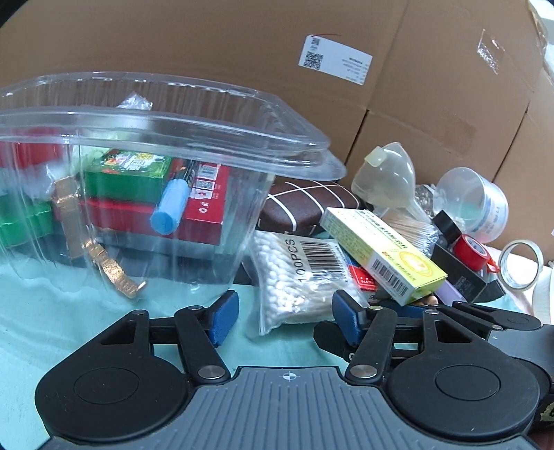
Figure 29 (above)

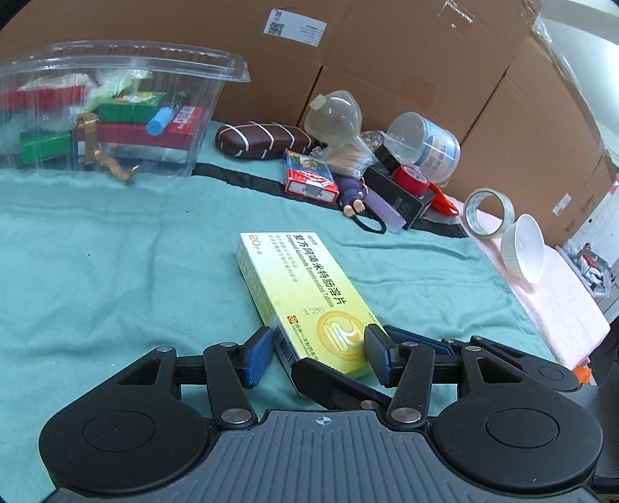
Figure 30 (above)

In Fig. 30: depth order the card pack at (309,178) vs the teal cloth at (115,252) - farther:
The card pack
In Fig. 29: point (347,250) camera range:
0.225m
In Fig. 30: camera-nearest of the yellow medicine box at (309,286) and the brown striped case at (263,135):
The yellow medicine box
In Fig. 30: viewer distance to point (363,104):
0.413m
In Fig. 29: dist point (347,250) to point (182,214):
0.140m
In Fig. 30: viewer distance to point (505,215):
0.410m
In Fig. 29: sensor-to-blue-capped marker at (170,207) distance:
0.135m
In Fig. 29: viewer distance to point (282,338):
0.156m
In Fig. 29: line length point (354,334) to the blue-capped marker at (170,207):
0.116m
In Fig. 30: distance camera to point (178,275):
0.176m
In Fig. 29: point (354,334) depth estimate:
0.107m
